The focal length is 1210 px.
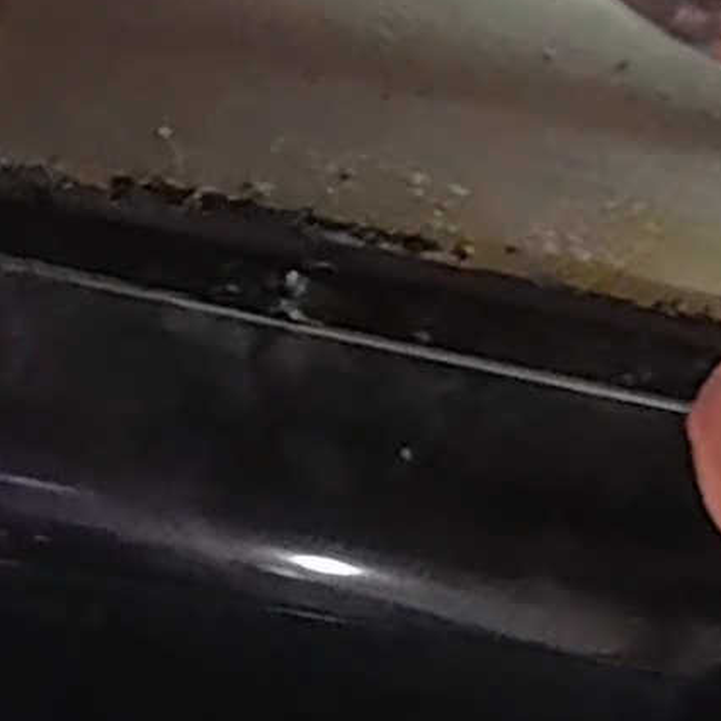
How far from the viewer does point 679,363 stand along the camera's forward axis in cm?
49.6

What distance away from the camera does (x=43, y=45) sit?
48.3 centimetres

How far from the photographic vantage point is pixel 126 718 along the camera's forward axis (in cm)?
100.7

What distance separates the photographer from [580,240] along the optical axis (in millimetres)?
493

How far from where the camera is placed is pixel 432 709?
1.119 meters

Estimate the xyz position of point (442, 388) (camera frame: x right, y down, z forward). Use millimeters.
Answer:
(30, 11, 467)

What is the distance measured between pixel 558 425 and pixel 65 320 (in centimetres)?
18.9

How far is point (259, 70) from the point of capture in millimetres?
489

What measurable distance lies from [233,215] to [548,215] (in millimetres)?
120

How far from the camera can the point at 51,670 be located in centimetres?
99.8

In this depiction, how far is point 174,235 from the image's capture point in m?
0.480

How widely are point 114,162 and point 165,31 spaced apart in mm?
54

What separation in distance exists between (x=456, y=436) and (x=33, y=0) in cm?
23.5

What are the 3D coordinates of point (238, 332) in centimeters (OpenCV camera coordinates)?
(-4.6, -1.0, 46.3)

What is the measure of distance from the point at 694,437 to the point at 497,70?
16.0cm

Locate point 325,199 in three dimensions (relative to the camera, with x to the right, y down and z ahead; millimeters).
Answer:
(-15, -61, 485)

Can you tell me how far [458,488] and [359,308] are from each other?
0.080 metres

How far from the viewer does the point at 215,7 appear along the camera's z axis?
490 millimetres
